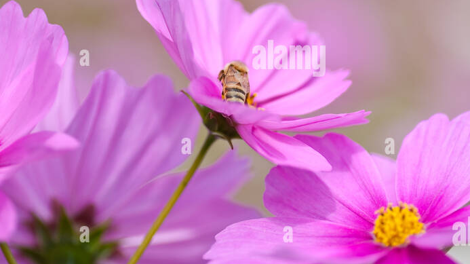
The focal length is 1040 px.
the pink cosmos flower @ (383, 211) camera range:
9.0 inches
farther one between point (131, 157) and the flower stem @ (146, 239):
point (131, 157)
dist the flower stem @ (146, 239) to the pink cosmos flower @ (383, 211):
2.1 inches
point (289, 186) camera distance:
8.8 inches
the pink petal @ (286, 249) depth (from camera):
8.0 inches
